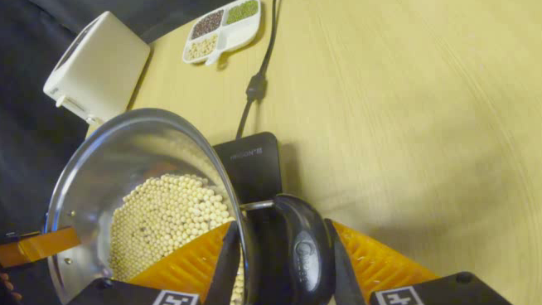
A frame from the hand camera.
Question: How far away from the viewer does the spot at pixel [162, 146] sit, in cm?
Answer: Looking through the camera, the spot at pixel [162, 146] is about 25.3 cm away.

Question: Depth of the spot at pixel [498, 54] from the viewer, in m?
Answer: The distance from the camera to the spot at pixel [498, 54] is 0.218 m.

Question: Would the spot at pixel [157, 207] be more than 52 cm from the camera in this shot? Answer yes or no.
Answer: no

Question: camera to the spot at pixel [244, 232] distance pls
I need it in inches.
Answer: In camera coordinates, the spot at pixel [244, 232] has a depth of 5.5 in.

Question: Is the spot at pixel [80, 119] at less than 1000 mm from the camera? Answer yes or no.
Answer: yes

